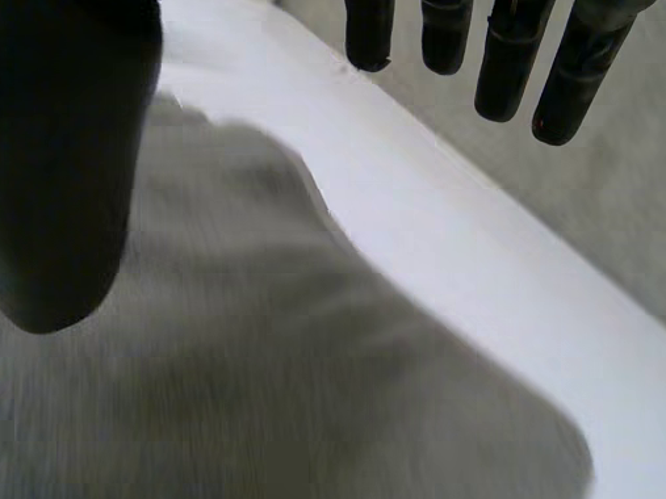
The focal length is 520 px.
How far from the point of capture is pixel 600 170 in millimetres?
600

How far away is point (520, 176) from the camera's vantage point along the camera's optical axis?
2.176 ft

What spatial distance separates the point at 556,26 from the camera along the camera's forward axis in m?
0.614

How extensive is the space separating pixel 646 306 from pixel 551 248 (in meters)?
0.128

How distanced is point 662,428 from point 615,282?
24.5cm

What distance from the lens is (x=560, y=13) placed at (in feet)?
2.000

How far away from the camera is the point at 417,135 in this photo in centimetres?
67.4

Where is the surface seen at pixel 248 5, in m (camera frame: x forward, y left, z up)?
(0.784, 0.127, 0.370)

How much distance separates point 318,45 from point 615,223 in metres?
0.500

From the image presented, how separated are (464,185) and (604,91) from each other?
0.636ft

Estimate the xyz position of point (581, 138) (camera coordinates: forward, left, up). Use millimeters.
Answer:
(609, -297, 133)

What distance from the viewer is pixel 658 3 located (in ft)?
1.785

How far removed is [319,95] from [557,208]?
1.064 ft

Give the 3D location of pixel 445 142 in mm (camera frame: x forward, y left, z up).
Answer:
(721, -158, 150)

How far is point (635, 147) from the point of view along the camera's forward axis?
0.574m

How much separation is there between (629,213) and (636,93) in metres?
0.134

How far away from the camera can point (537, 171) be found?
2.128ft

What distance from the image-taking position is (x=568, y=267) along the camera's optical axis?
575mm
